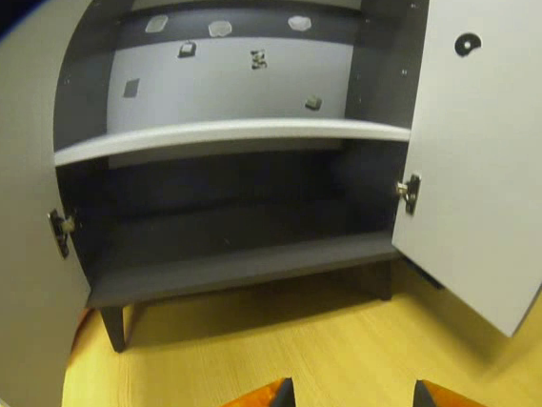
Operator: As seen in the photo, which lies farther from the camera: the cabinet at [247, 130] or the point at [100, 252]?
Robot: The point at [100, 252] is more distant.
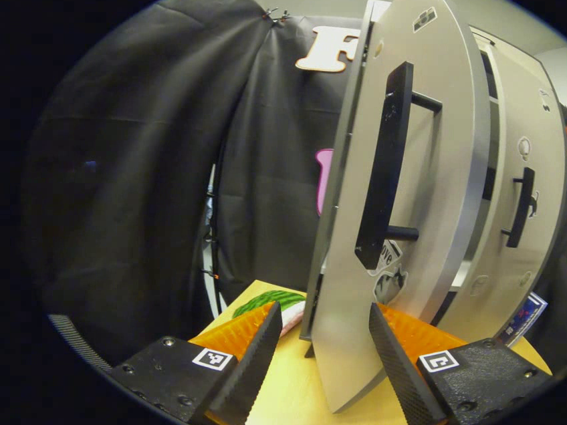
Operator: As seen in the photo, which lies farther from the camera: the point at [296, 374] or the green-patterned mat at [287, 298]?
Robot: The green-patterned mat at [287, 298] is more distant.
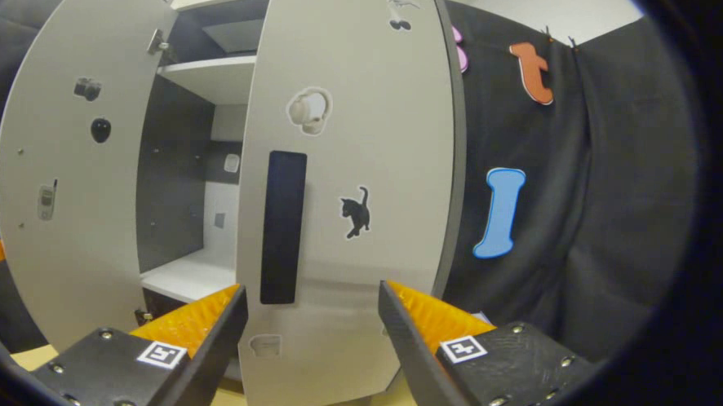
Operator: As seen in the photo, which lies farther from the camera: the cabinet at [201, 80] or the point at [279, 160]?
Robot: The cabinet at [201, 80] is more distant.
